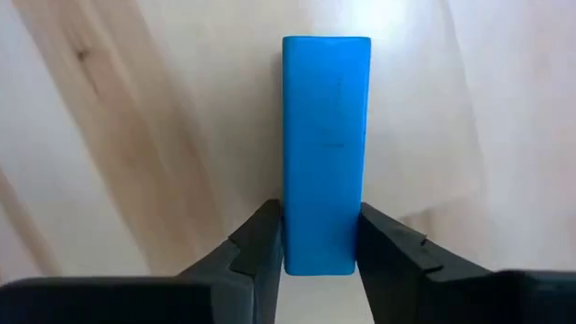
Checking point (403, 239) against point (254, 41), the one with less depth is point (403, 239).
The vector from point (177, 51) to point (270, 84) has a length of 33 mm.
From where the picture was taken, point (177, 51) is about 101 mm away.
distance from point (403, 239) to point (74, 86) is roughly 117 mm
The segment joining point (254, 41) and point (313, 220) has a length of 62 mm.
